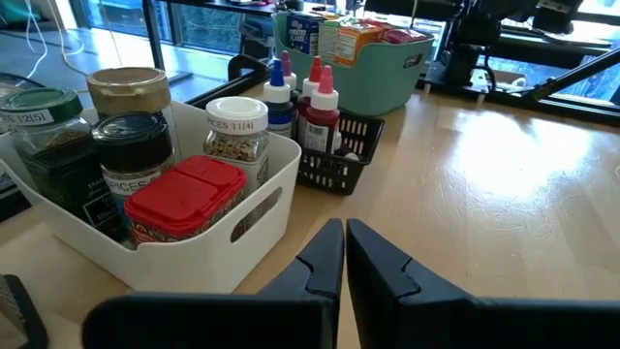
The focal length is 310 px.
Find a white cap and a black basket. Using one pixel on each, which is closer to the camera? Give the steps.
White cap: pixel (235, 112), depth ≈ 22.0 cm
Black basket: pixel (330, 173), depth ≈ 32.5 cm
Depths: 22.0 < 32.5
Closer to the camera: white cap
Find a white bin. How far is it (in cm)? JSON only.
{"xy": [201, 265], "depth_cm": 18.2}
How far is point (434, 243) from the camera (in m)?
0.282
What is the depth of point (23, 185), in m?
0.210
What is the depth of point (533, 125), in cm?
53.3
